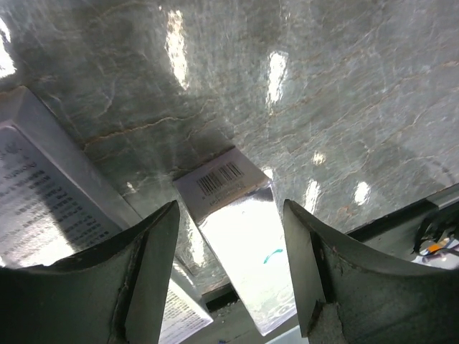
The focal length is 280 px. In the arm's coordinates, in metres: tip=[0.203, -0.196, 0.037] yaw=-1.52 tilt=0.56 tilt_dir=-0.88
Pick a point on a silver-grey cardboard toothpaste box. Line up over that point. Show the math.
Silver-grey cardboard toothpaste box: at (240, 251)
Spot straight below the gripper: (230, 208)
Error right in the image ~ 0.003 m
Error up in the image ~ -0.026 m
Image right, in the arm's axes = (cos(yaw), sin(yaw)) = (cos(-1.52), sin(-1.52)) = (0.051, -0.999)
Image up, in the arm's axes = (-sin(yaw), cos(yaw)) = (0.999, 0.051)
Move = error right * image right + error up * image up = 0.003 * (0.051, -0.999) + (-0.026) * (0.999, 0.051) = (-0.026, -0.004) m
New position = tip + move = (0.203, -0.196) + (-0.026, -0.004) = (0.177, -0.200) m
Distance to move = sqrt((-0.026)**2 + (-0.004)**2) = 0.026 m
Already lined up (within 0.02 m)? 0.026 >= 0.02, so no
